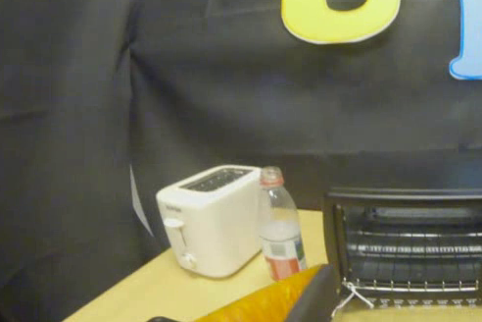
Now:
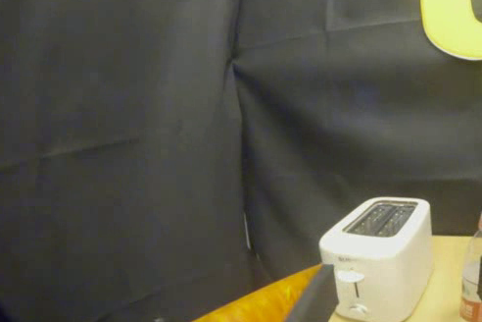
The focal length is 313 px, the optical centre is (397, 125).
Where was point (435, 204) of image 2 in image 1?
[287, 179]
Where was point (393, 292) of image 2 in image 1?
[215, 243]
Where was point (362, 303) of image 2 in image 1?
[190, 253]
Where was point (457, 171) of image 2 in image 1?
[303, 147]
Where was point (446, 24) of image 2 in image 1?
[300, 10]
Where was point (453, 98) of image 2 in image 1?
[300, 79]
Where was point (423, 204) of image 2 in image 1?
[256, 171]
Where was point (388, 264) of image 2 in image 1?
[206, 215]
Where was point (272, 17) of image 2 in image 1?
[166, 5]
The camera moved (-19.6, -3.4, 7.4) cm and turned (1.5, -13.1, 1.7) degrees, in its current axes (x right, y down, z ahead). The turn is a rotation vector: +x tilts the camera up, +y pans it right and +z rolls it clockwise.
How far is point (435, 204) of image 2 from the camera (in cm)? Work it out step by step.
Same point in image 1: (287, 179)
Lens distortion: too large to triangulate
Estimated depth ≈ 74.2 cm
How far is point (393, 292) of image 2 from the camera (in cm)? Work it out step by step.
Same point in image 1: (215, 243)
Lens distortion: too large to triangulate
Estimated depth ≈ 39.2 cm
